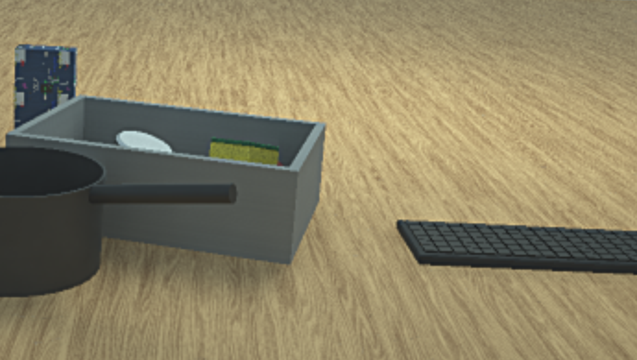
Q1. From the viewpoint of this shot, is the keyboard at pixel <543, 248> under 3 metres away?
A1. yes

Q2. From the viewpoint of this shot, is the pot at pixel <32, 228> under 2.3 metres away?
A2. yes

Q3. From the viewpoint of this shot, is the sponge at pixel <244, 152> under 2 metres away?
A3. yes

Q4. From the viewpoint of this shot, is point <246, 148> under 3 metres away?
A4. yes

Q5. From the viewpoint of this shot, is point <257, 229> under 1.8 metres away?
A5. yes

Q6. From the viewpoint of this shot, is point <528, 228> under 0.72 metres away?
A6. no

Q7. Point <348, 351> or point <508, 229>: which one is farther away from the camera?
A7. point <508, 229>

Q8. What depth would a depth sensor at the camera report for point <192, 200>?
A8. about 1.03 metres

